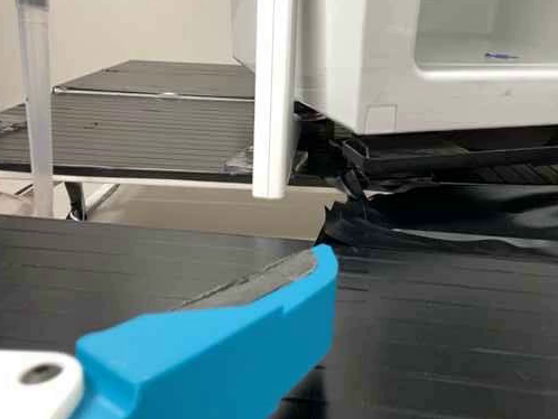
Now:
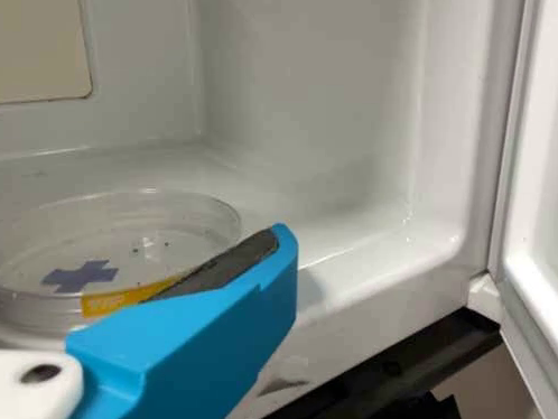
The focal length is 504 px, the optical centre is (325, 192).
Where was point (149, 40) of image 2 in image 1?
[463, 7]
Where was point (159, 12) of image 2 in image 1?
out of view
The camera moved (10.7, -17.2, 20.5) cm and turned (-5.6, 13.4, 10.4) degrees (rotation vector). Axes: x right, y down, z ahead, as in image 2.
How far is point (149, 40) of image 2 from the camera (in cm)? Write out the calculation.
In image 1: (463, 7)
Lens distortion: small
Corrected for the turn = (463, 7) rotated by (5.6, -13.4, -10.4) degrees = (305, -57)
Disparity in x = 305 - 149 = 156 px
Pixels from centre = 305 - 325 = -20 px
Depth = (focal length * move right - pixels from centre * move ahead) / disparity = (504 * 10.7 - (-20) * 20.5) / 156 = (5392.8 - (-410)) / 156 = 5802.8 / 156 = 37.2 cm
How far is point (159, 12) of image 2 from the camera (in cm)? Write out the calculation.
In image 1: out of view, so can't triangulate
Estimated depth ~ 37.2 cm
